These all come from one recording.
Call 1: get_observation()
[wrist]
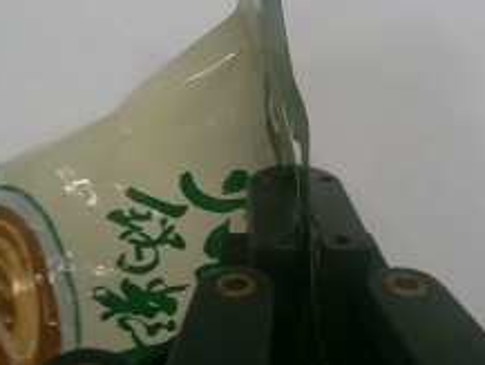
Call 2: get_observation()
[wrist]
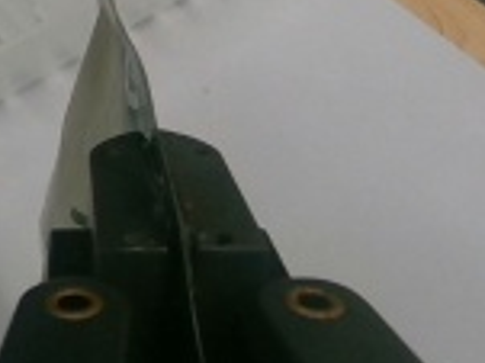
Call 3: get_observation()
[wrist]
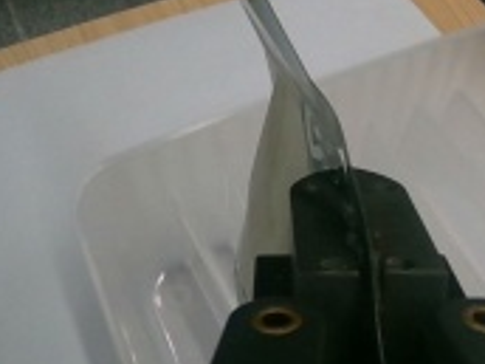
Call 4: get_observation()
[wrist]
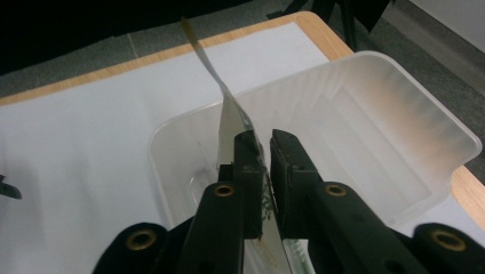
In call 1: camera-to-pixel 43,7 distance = 20 cm.
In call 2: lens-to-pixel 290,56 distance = 39 cm.
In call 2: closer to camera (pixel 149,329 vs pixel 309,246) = Pixel 149,329.
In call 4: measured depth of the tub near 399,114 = 24 cm.
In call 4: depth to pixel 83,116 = 30 cm.
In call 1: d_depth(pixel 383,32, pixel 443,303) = 11 cm.
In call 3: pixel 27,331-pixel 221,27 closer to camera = Pixel 27,331.
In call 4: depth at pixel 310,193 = 7 cm.
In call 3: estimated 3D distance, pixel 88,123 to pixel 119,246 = 12 cm.
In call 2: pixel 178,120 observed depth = 36 cm.
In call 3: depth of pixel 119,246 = 29 cm.
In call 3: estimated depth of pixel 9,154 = 37 cm.
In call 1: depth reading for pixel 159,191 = 16 cm.
